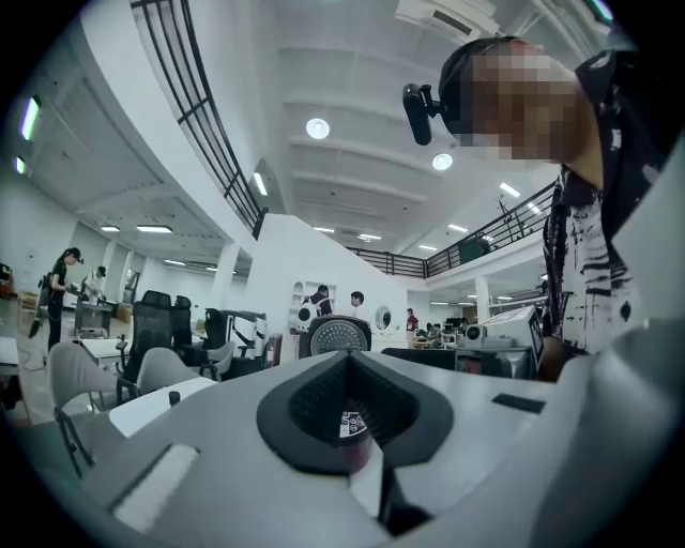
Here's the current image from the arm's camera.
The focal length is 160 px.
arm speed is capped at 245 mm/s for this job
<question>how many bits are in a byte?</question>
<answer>eight bits</answer>
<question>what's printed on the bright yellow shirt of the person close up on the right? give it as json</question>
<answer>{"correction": "the shirt isn't bright yellow, it's black and white with a pattern"}</answer>
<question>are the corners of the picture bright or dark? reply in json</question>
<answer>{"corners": "dark"}</answer>
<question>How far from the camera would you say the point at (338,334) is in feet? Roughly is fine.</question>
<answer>2</answer>
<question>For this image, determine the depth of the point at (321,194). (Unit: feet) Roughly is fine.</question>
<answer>21</answer>
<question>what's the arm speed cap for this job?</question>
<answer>245 mm/s</answer>
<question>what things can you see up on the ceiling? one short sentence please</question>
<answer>there are round lights, long strip lights and what looks like an air vent.</answer>
